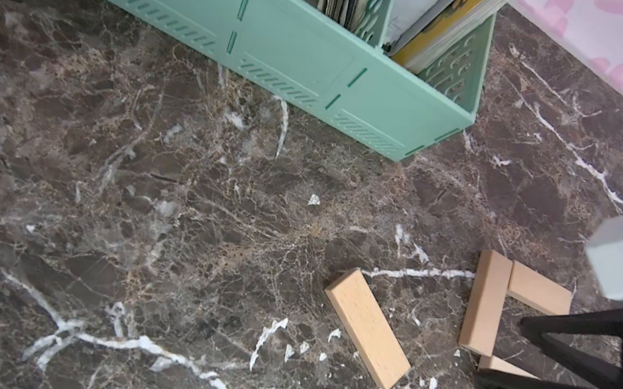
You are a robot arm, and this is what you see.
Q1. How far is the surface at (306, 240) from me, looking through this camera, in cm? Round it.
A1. 28 cm

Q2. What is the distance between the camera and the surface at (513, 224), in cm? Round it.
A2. 38 cm

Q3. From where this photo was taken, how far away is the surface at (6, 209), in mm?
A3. 214 mm

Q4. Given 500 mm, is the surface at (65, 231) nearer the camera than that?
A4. Yes

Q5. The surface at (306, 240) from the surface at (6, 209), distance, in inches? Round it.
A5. 8 in

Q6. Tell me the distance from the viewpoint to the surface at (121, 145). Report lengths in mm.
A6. 246 mm

